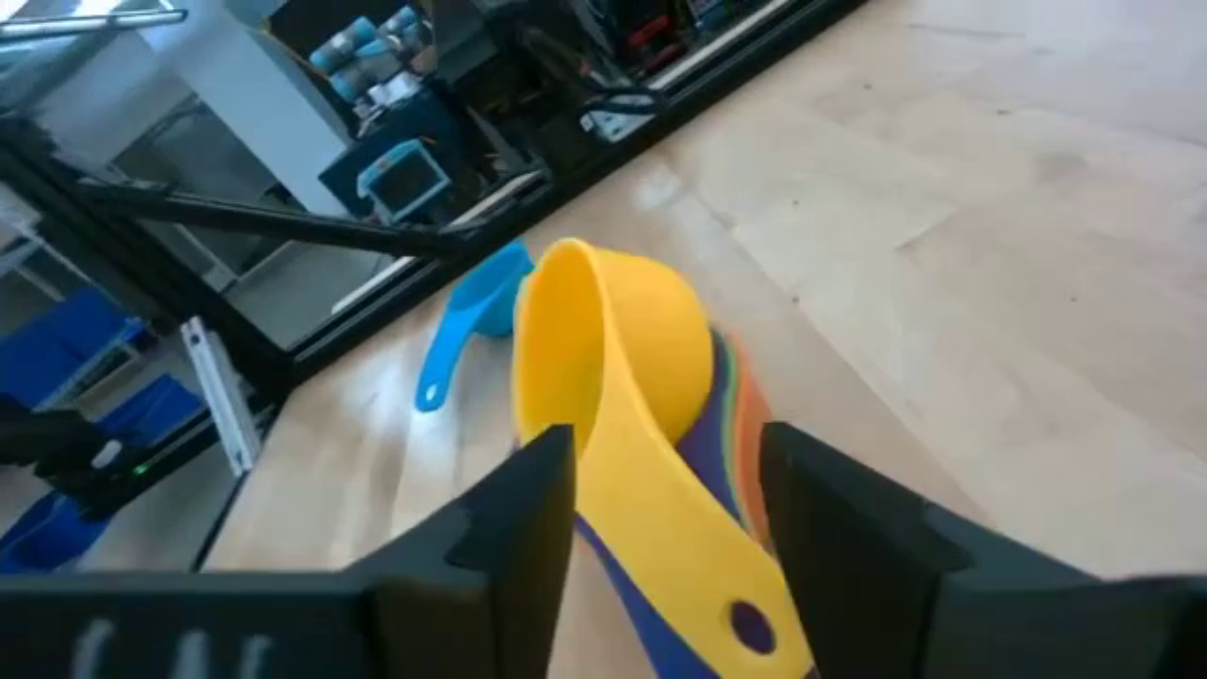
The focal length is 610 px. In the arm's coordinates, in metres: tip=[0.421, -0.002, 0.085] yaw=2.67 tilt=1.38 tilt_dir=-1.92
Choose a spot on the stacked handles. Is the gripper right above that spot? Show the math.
Stacked handles: pixel (664, 538)
Going straight down, the gripper lands at: (715, 510)
Offset right in the picture ~ -0.013 m
Offset up in the picture ~ 0.001 m
Picture right, in the arm's axes = (cos(yaw), sin(yaw)) = (cos(2.67), sin(2.67)) = (-0.891, 0.454)
Picture up, in the arm's axes = (-sin(yaw), cos(yaw)) = (-0.454, -0.891)
Move = offset right * picture right + offset up * picture up = -0.013 * (-0.891, 0.454) + 0.001 * (-0.454, -0.891) = (0.011, -0.007) m
Target = tip + move = (0.421, -0.002) + (0.011, -0.007) = (0.432, -0.009) m
Distance to move = sqrt(0.011**2 + (-0.007)**2) = 0.013 m
Lined up (within 0.02 m)? 0.013 < 0.02, so yes
